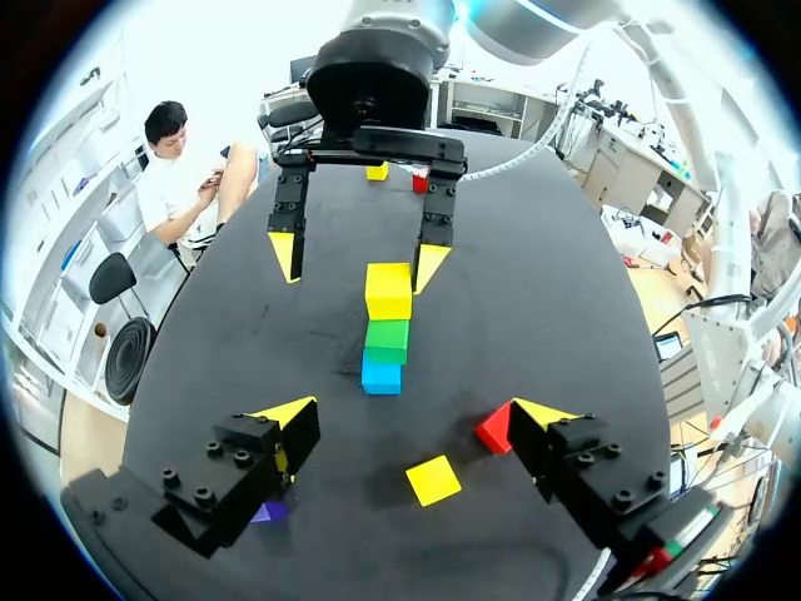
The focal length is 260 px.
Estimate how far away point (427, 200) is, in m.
0.17
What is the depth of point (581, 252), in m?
0.34
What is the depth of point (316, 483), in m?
0.17
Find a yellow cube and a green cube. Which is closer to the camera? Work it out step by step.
Yellow cube: at (432, 478), depth ~ 15.9 cm
Green cube: at (388, 334), depth ~ 18.9 cm
Compare the depths: 15.9 < 18.9
Answer: yellow cube
